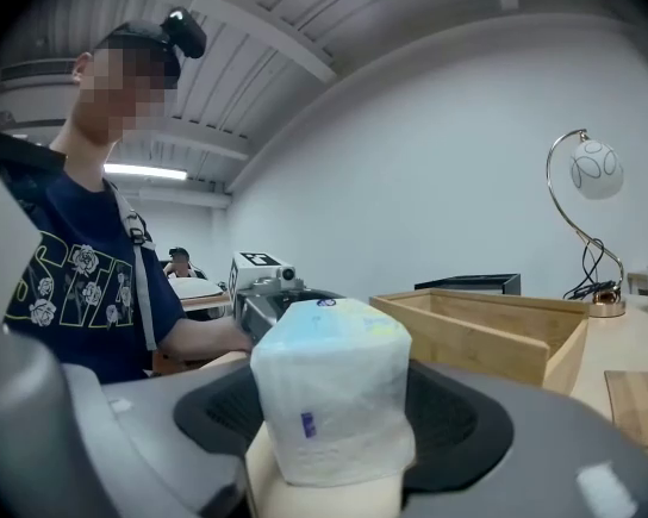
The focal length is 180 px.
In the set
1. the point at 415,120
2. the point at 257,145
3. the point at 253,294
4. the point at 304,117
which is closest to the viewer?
the point at 253,294

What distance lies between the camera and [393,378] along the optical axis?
0.066m

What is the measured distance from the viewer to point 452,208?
0.856 m

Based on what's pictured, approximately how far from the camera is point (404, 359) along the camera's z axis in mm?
67

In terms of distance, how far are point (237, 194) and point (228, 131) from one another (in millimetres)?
1129

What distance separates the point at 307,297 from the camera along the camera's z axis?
0.249m

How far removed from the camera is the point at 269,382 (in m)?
0.064

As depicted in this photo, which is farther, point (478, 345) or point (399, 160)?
point (399, 160)

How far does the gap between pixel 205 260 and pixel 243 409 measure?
441.1cm

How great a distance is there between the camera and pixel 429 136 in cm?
91.3

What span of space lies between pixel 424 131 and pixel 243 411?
1.410m

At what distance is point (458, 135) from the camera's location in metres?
0.790

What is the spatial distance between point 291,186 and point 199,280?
4.374ft

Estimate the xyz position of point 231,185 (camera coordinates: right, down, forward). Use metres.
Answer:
(-1.815, -1.468, 3.272)

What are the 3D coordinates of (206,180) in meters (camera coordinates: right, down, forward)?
(-2.688, -1.833, 3.641)

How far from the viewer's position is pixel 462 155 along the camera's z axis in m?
0.787

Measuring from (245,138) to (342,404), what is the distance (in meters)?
3.508

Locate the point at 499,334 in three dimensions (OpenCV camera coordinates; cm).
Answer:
(9.6, 3.9, 6.7)

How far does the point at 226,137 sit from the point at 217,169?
1157 millimetres

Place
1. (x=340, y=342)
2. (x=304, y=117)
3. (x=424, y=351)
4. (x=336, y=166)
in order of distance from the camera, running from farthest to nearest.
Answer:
(x=304, y=117) → (x=336, y=166) → (x=424, y=351) → (x=340, y=342)

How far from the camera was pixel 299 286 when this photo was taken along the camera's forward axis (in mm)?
269

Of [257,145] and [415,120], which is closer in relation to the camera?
[415,120]

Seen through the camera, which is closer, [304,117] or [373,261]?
[373,261]
